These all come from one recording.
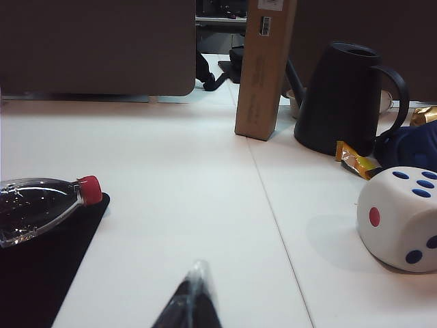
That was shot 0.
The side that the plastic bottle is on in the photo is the left.
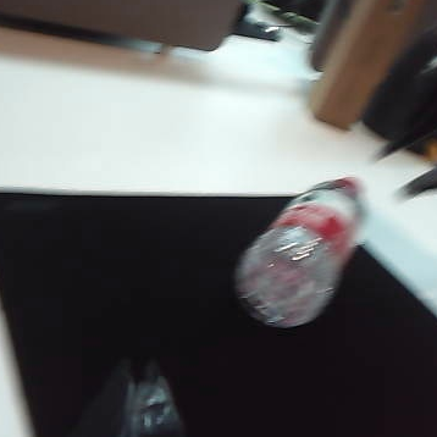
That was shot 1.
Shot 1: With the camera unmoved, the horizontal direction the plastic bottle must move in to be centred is left.
